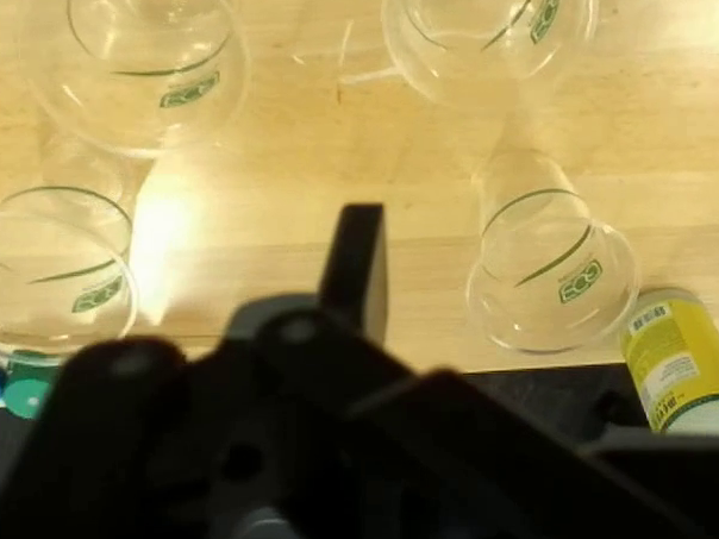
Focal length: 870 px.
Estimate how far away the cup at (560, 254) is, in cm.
59.3
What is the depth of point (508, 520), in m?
0.077
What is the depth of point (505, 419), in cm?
8.9
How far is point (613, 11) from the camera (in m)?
0.503
